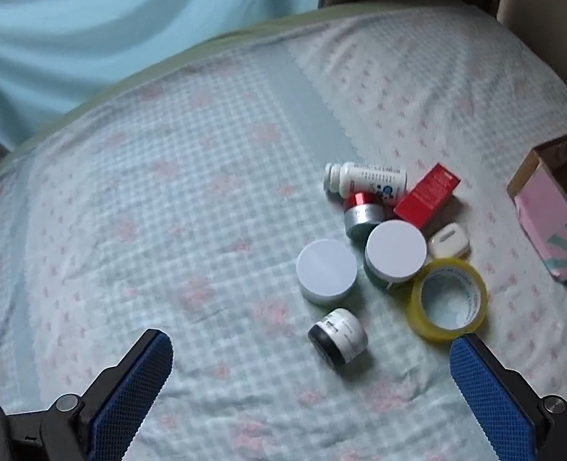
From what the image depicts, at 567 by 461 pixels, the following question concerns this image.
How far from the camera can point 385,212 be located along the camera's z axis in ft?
1.305

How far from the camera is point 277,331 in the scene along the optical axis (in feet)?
1.215

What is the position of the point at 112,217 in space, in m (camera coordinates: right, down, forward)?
(-0.268, -0.021, 0.469)

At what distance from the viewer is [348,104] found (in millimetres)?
520

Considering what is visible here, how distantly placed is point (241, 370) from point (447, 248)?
0.960 ft

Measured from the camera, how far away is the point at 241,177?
0.474m

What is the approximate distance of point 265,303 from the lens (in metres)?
0.387

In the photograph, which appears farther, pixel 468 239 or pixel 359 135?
pixel 359 135

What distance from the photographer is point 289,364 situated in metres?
0.351

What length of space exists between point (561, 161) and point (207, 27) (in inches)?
36.17

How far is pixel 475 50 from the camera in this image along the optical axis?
57.3 centimetres

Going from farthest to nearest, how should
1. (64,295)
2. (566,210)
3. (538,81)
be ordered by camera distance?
(538,81) → (64,295) → (566,210)

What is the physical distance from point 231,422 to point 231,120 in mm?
447

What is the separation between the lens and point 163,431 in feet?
1.062

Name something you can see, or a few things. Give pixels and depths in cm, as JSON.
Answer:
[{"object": "yellow tape roll", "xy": [449, 299], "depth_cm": 36.1}, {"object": "bed", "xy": [216, 454], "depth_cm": 30.7}, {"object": "small black-capped jar", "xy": [338, 337], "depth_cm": 31.9}, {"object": "white case", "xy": [448, 240], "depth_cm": 38.7}]

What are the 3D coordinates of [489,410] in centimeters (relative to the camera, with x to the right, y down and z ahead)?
(5.9, 5.2, 7.1)

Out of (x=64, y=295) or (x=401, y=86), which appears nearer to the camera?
(x=64, y=295)

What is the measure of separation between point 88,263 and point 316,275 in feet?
1.119
